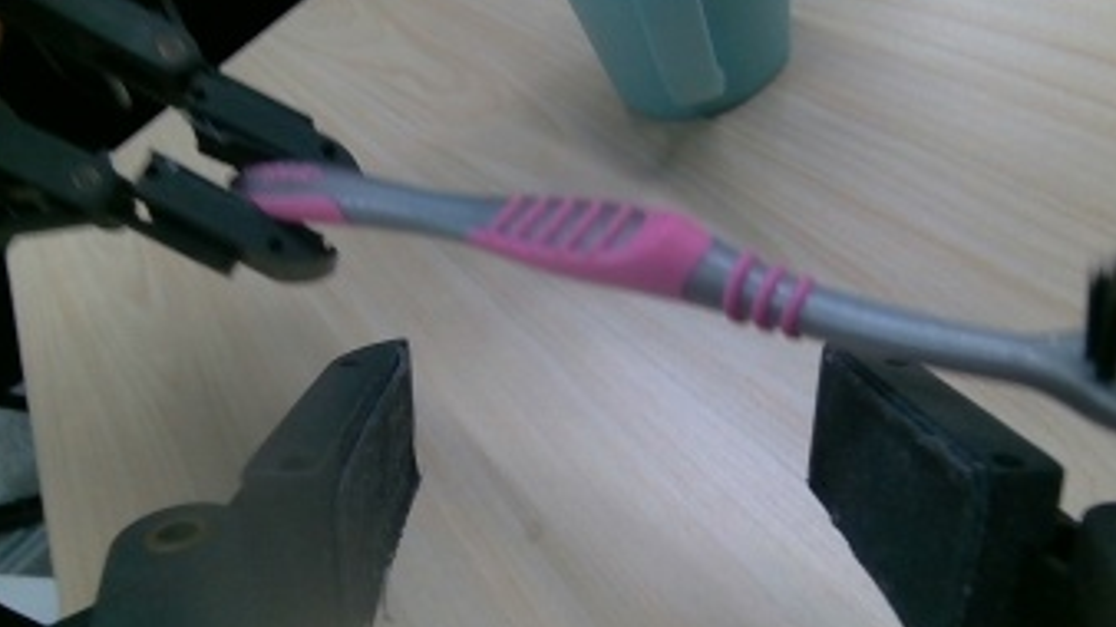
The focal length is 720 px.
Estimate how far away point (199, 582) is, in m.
0.060
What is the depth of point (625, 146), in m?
0.276
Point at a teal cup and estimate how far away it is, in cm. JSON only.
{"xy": [681, 8], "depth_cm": 19.3}
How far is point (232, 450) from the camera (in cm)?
26.9
